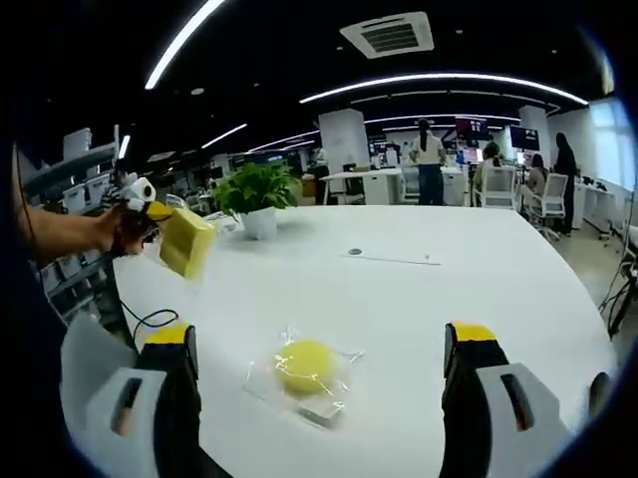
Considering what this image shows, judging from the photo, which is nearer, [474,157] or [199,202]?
[474,157]

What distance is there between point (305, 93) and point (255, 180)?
4006 millimetres

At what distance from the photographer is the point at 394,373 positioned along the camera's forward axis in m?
0.231

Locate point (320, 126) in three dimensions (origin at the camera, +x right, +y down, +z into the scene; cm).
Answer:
(-1.2, -297.8, 518.5)

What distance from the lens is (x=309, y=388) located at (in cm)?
21.8

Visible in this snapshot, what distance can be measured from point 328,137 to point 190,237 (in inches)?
221.19

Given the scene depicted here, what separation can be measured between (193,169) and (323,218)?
5553 millimetres

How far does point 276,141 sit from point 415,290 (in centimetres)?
614.1

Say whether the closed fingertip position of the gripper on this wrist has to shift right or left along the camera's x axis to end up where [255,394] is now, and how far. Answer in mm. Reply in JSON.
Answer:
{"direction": "left", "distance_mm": 103}

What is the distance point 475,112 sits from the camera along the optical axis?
3.627 m

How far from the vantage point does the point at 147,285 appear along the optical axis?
1.887ft

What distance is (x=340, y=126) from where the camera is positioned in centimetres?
494.5

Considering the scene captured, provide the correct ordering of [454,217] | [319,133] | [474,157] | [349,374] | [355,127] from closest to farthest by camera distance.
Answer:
1. [349,374]
2. [454,217]
3. [474,157]
4. [355,127]
5. [319,133]

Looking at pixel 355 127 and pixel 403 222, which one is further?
pixel 355 127

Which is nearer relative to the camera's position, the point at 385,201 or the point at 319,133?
the point at 385,201

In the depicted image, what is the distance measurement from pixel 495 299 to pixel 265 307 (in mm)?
488

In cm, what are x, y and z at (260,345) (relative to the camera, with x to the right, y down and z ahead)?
(-10.5, 19.1, 32.1)

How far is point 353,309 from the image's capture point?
0.384m

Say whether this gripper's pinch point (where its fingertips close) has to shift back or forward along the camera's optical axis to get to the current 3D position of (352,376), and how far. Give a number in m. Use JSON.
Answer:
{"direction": "forward", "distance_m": 0.114}

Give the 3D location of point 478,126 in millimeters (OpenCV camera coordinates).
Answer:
(2340, -1629, 2155)

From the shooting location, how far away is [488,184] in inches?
69.63

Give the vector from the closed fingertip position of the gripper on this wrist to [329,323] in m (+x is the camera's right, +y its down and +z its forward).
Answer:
(0.004, 0.103, 0.231)

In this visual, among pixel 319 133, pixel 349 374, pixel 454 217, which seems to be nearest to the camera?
pixel 349 374

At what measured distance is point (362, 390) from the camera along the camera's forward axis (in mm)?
217

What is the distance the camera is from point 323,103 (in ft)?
15.071

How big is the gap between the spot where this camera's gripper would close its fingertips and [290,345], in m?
0.183

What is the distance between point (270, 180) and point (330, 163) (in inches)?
192.04
